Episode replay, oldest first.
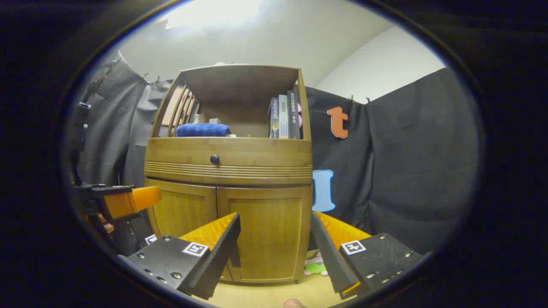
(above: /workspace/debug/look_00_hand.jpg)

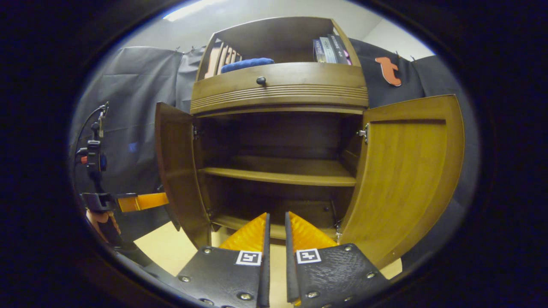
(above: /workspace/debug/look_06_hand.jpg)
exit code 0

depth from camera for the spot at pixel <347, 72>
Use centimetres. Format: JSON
{"estimate_cm": 26.4}

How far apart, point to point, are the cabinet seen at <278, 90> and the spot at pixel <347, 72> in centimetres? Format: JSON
{"estimate_cm": 20.3}

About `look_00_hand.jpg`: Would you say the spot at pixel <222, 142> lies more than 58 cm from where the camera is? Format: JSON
{"estimate": false}

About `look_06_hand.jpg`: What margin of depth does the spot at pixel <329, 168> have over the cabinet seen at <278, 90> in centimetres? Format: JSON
{"estimate_cm": 15.8}

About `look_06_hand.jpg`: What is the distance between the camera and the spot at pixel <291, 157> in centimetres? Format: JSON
{"estimate_cm": 63.7}

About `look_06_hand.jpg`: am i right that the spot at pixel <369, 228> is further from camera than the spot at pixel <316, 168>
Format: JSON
{"estimate": false}

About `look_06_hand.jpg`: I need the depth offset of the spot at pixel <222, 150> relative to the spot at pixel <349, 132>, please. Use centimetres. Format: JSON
{"estimate_cm": 14.5}

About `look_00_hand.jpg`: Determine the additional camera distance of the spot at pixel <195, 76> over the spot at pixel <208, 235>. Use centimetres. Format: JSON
{"estimate_cm": 46.3}

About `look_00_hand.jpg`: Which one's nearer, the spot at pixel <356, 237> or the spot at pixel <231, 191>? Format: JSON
{"estimate": "spot at pixel <356, 237>"}

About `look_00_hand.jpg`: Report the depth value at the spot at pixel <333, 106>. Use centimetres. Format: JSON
{"estimate_cm": 104.3}

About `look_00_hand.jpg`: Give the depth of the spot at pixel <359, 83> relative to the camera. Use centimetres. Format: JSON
{"estimate_cm": 136.2}

